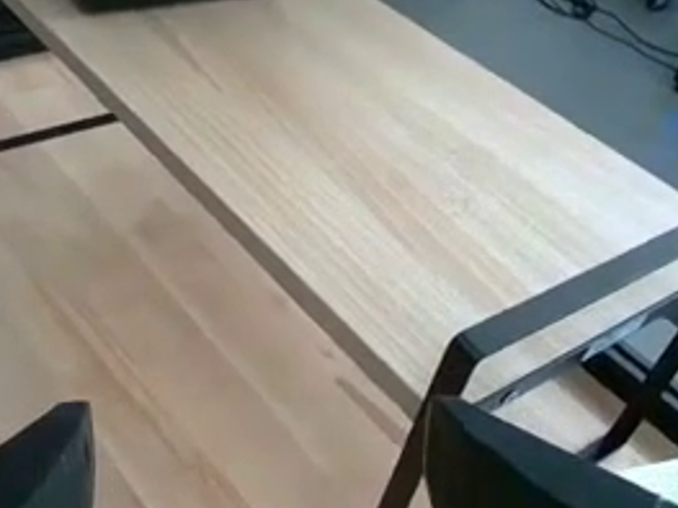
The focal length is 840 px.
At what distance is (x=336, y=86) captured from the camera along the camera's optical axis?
0.429m

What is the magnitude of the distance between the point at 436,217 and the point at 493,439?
270 mm

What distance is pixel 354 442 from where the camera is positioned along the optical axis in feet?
1.475

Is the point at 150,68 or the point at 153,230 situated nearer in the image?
the point at 150,68

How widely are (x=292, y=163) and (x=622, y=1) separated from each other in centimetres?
336.5

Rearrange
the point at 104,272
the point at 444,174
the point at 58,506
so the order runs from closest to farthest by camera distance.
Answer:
the point at 58,506 → the point at 444,174 → the point at 104,272

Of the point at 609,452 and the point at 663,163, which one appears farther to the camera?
the point at 663,163

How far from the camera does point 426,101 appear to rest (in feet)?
1.425

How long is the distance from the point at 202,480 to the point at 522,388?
0.581ft

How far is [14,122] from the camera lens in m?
0.611

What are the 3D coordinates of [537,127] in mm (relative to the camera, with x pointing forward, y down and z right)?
(434, -61, 94)

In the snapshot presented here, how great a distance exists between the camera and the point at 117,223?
54.5cm

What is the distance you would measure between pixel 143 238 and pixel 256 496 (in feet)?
0.671

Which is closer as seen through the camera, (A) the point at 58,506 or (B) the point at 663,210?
(A) the point at 58,506

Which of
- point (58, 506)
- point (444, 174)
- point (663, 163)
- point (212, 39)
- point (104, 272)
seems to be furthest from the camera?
point (663, 163)

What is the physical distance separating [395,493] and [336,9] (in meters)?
0.301

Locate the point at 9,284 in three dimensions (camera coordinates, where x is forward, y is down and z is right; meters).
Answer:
(0.479, 0.018, -0.198)

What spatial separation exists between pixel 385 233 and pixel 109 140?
0.342 metres

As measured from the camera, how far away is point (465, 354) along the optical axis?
0.258 metres

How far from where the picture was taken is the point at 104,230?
0.537 meters

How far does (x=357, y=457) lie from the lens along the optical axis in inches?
17.36

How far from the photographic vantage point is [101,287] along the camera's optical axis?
0.496 meters

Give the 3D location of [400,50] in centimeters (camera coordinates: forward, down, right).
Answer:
(47.3, -11.1, 3.1)
